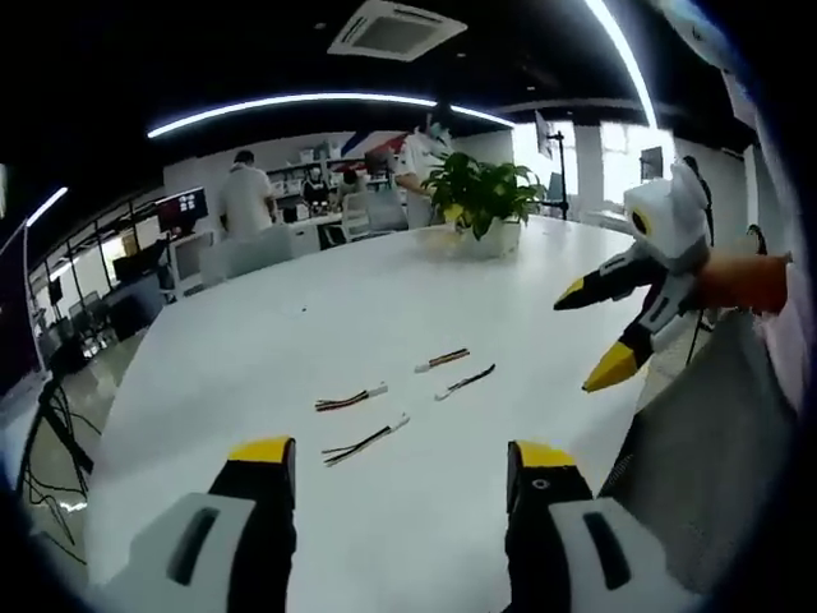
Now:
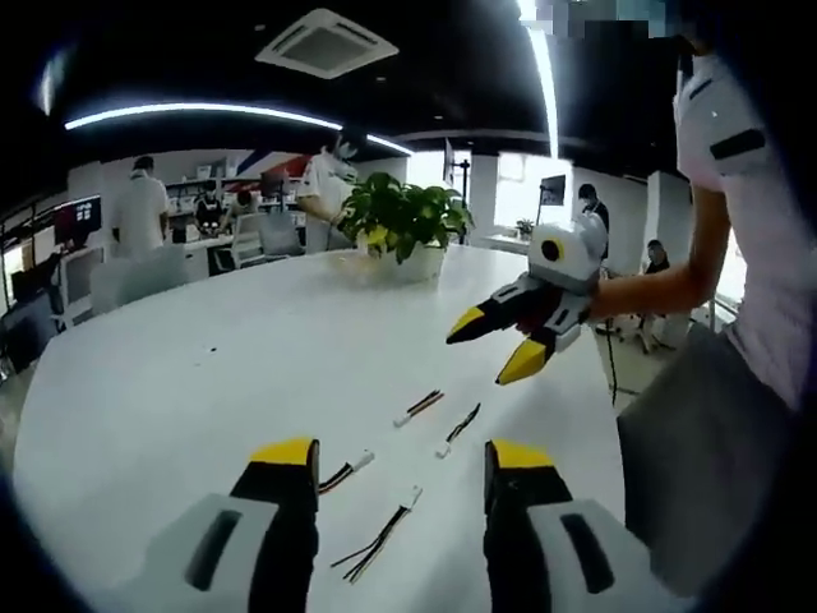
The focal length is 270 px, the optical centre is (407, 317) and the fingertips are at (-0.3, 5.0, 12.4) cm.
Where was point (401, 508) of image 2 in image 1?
[386, 428]
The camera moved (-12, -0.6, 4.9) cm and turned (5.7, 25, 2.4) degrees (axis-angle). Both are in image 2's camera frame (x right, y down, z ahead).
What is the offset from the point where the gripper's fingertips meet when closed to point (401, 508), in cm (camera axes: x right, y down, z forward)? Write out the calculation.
In image 1: (386, 428)
Lens distortion: noticeable, but triangulation still works here
With the camera's turn undone = (386, 428) rotated by (-5.7, -25, -2.4) degrees = (256, 484)
Parallax in x = 256 - 401 = -145 px
Pixels from centre = 256 - 407 = -151 px
Depth = (focal length * move right - pixels from centre * move ahead) / parallax = (270 * (-12) - (-151) * 4.9) / (-145) = (-3240 - (-739.9)) / (-145) = -2500.1 / (-145) = 17.2 cm
Right of the camera ≈ -0.4 cm
Down from the camera ≈ 15.0 cm
From the fingertips = (right, down, depth) - fingertips = (-0.4, 15.0, 17.2) - (-0.3, 5.0, 12.4) = (-0.1, 10.0, 4.8) cm
If I closed now, would that point be between the fingertips? no
